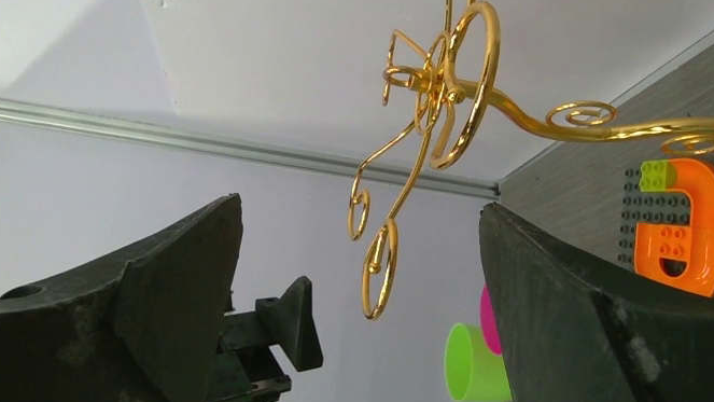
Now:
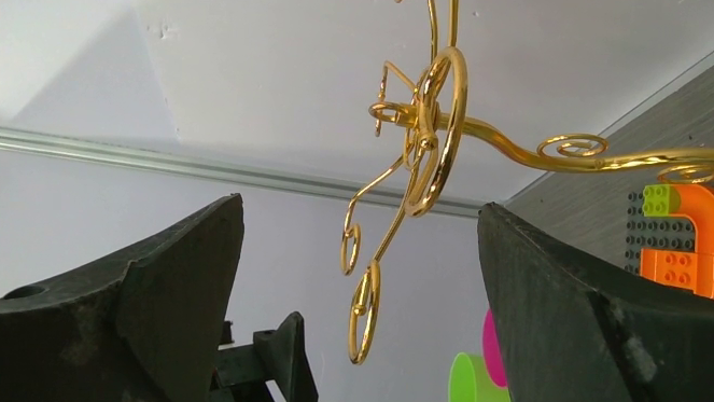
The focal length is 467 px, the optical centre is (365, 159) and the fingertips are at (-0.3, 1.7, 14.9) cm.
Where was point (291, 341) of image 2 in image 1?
[298, 304]
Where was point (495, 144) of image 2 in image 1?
[505, 111]
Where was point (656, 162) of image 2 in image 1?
[660, 131]
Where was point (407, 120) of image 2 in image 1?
[420, 84]
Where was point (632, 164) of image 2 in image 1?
[638, 133]
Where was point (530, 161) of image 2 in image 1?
[538, 130]
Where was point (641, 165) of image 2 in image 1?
[646, 135]
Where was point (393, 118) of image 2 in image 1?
[407, 82]
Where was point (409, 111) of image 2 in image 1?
[423, 75]
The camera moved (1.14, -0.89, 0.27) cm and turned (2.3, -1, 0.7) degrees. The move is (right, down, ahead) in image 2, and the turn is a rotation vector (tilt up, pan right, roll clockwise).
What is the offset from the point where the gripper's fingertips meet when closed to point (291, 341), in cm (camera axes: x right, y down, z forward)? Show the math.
Match in image 1: (298, 304)
Lens distortion: small
Without the rotation = (298, 304) rotated by (-2.3, 1, -0.7) degrees = (307, 325)
Shift in x = 307 − 291 = 16 px
Pixels from centre = 307 − 365 = -58 px
Depth = (focal length × move right − pixels from centre × move ahead) ÷ shift = (467 × 1.14 − (-58) × 0.27) ÷ 16 = (532.38 − (-15.66)) ÷ 16 = 548.04 ÷ 16 = 34.3 cm
Right of the camera = (x − centre x) × depth ÷ focal length = (291 − 365) × 34.3 ÷ 467 = -5.4 cm
Down from the camera = (y − centre y) × depth ÷ focal length = (341 − 159) × 34.3 ÷ 467 = 13.4 cm
Offset = (right, down, depth) − fingertips = (-5.4, 13.4, 34.3) − (-0.3, 1.7, 14.9) = (-5.1, 11.7, 19.4) cm
Would closing now pinch that exact spot? no
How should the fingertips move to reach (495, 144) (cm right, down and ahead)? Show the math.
Match in image 1: (505, 111)
Lens distortion: small
Without the rotation = (505, 111) rotated by (-2.3, 1, -0.7) degrees = (513, 128)
Shift in x = 513 − 495 = 18 px
Pixels from centre = 513 − 365 = 148 px
Depth = (focal length × move right − pixels from centre × move ahead) ÷ shift = (467 × 1.14 − 148 × 0.27) ÷ 18 = (532.38 − 39.96) ÷ 18 = 492.42 ÷ 18 = 27.4 cm
Right of the camera = (x − centre x) × depth ÷ focal length = (495 − 365) × 27.4 ÷ 467 = 7.6 cm
Down from the camera = (y − centre y) × depth ÷ focal length = (144 − 159) × 27.4 ÷ 467 = -0.9 cm
Offset = (right, down, depth) − fingertips = (7.6, -0.9, 27.4) − (-0.3, 1.7, 14.9) = (7.9, -2.6, 12.5) cm
Would closing now pinch that exact spot? no
